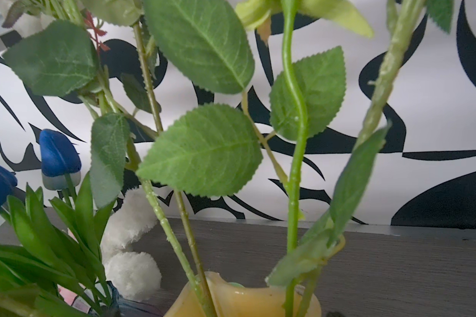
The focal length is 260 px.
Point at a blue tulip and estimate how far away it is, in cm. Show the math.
Location: (61, 161)
Opposite edges: (58, 132), (62, 174)
Size in the image = √((62 - 58)² + (174 - 132)²) = 42 px
Physical size ≈ 3.9 cm
Depth = focal length · physical size / size in the image = 260 · 3.9 / 42 = 24.1 cm
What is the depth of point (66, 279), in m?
0.26
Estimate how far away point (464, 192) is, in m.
0.37
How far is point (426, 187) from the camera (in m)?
0.38
